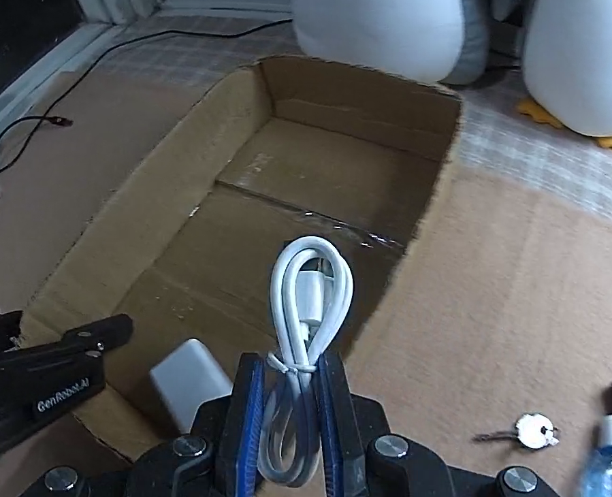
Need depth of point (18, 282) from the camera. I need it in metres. 0.297 metres
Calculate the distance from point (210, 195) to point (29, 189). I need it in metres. 0.220 metres
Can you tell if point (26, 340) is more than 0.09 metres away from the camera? yes
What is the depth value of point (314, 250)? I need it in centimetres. 12.2 centimetres
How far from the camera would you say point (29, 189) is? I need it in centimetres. 36.0 centimetres
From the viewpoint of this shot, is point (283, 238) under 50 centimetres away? yes
